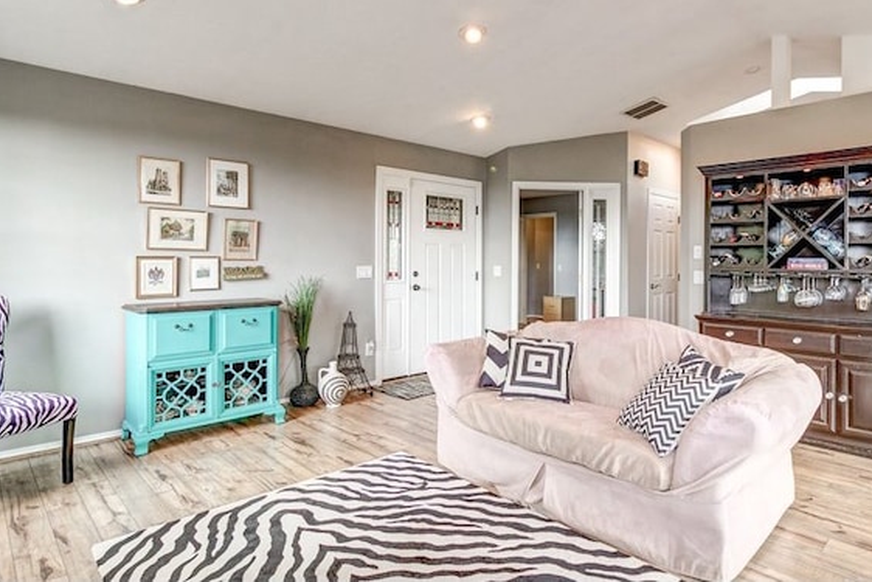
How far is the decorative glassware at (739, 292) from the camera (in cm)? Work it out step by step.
Edge pixels: (737, 275), (737, 305)
Real span ~ 23.9 cm
Apparent span = 305 - 275 = 30 px
Focal length ~ 520 px
Depth = focal length * real span / apparent span = 520 * 23.9 / 30 = 414.3 cm
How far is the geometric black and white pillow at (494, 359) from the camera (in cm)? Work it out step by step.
Edge pixels: (498, 331), (491, 388)
Real span ~ 34.6 cm
Apparent span = sqrt((498 - 491)**2 + (388 - 331)**2) = 57 px
Depth = focal length * real span / apparent span = 520 * 34.6 / 57 = 315.6 cm
